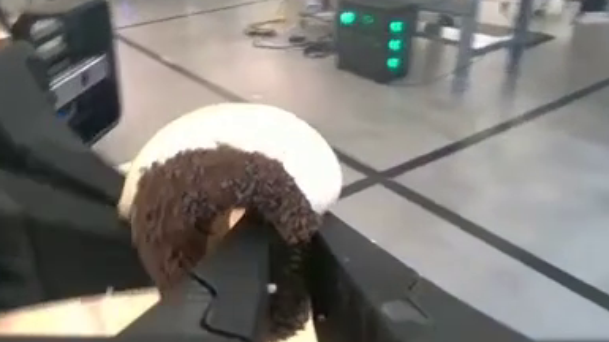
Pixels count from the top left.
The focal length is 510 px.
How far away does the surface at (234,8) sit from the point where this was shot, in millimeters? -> Looks like 4964 mm.
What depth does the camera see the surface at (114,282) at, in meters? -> Somewhere near 0.122 m.
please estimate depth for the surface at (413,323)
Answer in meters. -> 0.065 m from the camera.
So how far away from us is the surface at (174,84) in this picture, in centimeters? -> Somewhere near 357.9 cm.
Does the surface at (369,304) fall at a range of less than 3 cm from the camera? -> No
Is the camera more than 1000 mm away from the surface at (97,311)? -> No
